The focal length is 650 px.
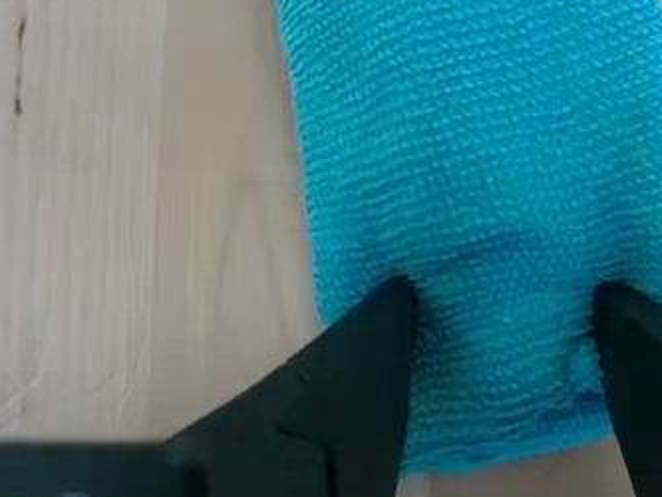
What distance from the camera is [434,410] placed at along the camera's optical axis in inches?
4.20

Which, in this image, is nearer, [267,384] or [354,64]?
[267,384]

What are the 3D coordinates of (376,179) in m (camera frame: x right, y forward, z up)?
(0.008, 0.109, 0.012)

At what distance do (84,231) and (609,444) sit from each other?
10.2cm

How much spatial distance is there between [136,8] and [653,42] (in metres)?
0.101

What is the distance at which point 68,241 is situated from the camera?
0.407ft

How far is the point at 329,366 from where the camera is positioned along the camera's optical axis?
0.077m

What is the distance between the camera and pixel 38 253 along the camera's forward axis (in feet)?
0.406

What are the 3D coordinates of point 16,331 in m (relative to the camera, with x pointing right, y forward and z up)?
(-0.052, 0.120, -0.014)

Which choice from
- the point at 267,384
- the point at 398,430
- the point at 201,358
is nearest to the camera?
the point at 267,384

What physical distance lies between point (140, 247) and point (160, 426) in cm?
3.2

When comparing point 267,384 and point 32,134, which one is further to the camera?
point 32,134

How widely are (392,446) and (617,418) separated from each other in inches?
1.32

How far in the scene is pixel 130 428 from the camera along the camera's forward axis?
115mm

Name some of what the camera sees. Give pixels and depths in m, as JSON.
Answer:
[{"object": "teal towel", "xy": [480, 78], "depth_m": 0.104}]

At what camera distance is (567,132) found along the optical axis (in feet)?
0.336

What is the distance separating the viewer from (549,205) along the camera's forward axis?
0.102 m

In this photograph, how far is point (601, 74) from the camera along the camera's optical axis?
0.102 m
